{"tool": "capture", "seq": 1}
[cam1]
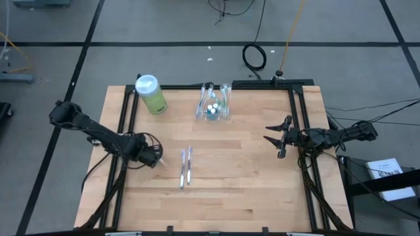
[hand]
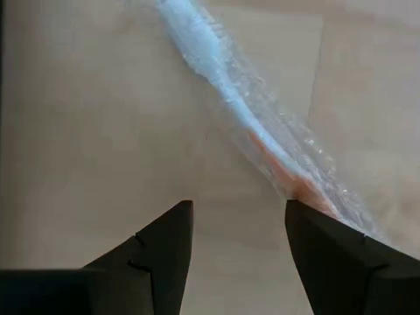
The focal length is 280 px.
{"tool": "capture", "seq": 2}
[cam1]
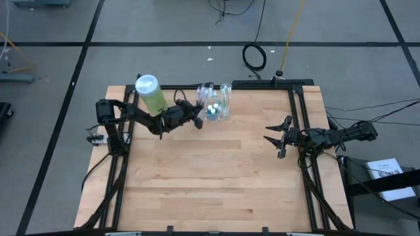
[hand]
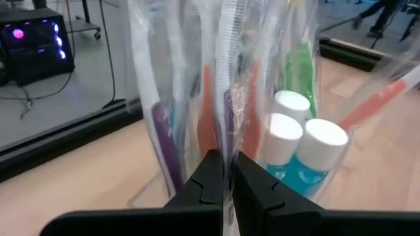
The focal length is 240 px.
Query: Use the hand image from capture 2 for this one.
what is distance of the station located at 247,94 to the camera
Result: 98 mm
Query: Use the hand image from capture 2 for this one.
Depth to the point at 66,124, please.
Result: 226 mm
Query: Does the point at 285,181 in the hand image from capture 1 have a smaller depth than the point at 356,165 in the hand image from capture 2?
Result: yes
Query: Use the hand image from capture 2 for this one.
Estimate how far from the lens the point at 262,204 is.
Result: 61 mm
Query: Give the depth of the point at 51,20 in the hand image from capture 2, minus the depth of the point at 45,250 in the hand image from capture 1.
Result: 1687 mm
